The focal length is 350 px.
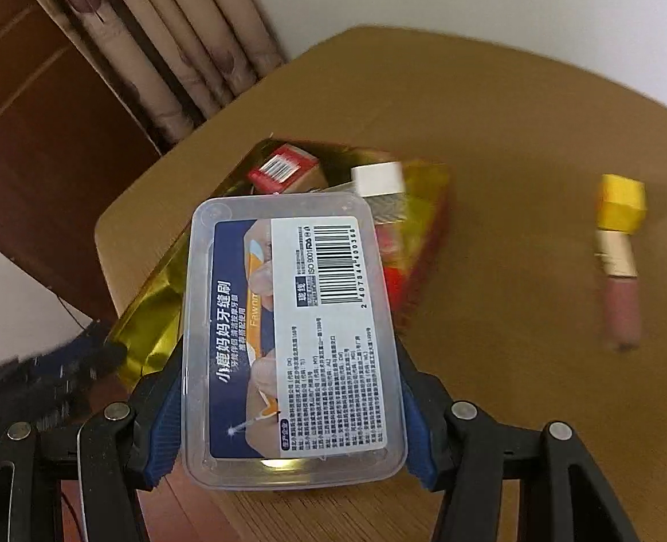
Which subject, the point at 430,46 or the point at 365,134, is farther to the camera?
the point at 430,46

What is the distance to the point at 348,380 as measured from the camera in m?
0.10

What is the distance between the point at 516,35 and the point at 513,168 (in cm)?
26.3

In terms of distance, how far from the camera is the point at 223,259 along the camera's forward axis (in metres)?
0.11

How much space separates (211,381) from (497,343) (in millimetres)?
200

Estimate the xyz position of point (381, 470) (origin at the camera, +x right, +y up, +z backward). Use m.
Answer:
(0.015, -0.055, -0.086)

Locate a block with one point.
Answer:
(622, 203)

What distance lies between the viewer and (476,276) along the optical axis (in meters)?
0.25

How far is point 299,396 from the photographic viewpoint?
0.303ft

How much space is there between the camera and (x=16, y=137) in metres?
0.56

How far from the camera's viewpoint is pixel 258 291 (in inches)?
4.09

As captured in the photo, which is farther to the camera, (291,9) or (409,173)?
(291,9)

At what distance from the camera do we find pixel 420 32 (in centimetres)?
49.0

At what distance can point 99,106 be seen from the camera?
676 millimetres

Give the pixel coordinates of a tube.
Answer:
(620, 298)

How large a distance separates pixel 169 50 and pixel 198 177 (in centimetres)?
51.5

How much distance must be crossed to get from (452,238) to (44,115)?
3.066 feet

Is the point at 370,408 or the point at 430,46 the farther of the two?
the point at 430,46

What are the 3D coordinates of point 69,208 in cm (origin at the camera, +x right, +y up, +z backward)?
(-73.3, 17.0, -77.1)
